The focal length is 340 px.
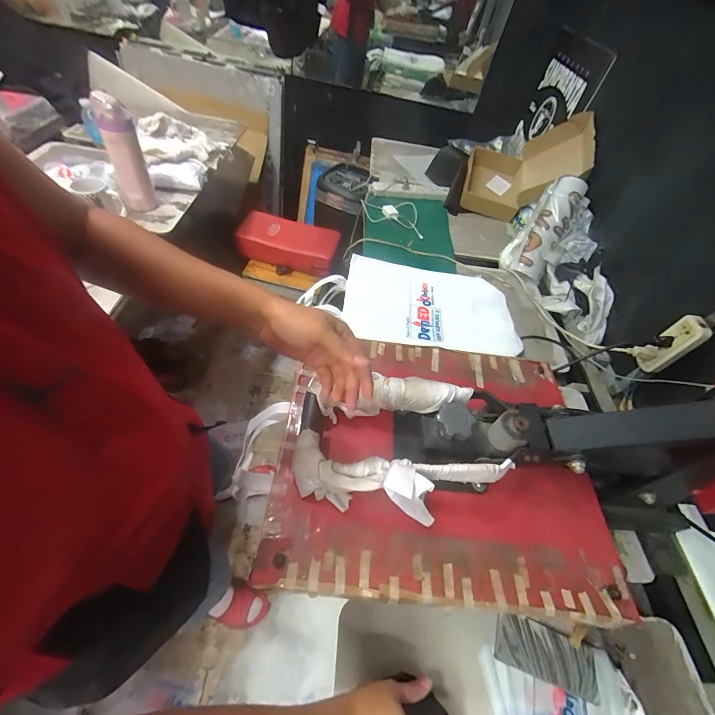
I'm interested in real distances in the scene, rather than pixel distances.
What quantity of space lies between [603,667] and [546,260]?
0.95m

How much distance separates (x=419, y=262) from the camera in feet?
3.56

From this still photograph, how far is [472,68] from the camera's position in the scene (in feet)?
6.75

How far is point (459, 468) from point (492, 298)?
2.222ft

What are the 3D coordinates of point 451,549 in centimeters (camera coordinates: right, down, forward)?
(12.0, 24.4, 43.2)

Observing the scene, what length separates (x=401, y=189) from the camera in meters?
1.29

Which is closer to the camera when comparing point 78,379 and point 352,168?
point 78,379

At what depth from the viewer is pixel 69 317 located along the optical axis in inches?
9.61

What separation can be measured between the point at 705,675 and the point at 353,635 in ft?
1.89

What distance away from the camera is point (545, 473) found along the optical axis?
19.23 inches

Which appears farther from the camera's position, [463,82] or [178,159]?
[463,82]

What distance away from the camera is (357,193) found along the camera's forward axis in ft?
4.59

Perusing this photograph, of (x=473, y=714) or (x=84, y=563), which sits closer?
(x=84, y=563)

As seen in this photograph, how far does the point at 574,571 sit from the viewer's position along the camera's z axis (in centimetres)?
43.3

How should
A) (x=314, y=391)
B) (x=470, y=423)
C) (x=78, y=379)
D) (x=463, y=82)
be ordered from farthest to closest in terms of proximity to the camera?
1. (x=463, y=82)
2. (x=314, y=391)
3. (x=470, y=423)
4. (x=78, y=379)

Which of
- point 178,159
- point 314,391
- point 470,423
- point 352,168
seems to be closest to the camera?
point 470,423

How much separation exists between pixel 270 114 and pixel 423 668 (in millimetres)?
2037

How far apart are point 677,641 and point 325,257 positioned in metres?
1.34

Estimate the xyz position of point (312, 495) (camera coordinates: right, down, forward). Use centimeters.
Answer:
(-6.0, 18.6, 45.8)

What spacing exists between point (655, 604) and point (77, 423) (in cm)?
91.3

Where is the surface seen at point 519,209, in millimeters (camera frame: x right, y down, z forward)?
(578, -528, 1212)

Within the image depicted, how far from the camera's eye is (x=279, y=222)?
143.1cm

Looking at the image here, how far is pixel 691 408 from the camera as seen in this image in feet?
1.40
